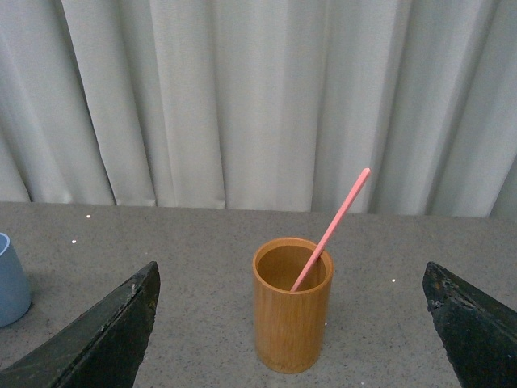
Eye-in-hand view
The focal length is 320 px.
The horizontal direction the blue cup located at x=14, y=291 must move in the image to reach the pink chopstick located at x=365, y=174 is right.
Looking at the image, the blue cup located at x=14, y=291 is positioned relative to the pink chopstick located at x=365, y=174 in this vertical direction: down.
